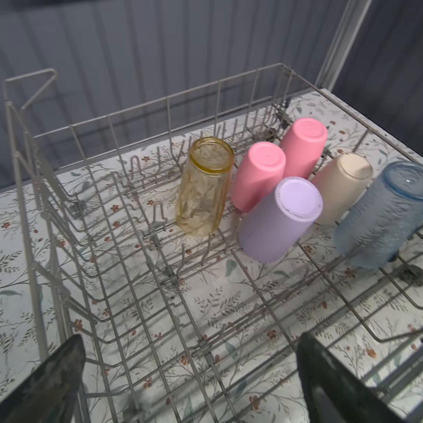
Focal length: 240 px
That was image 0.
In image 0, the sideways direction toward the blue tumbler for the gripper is right.
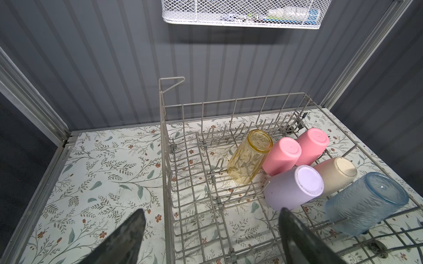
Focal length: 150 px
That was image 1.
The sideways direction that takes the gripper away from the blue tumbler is left.
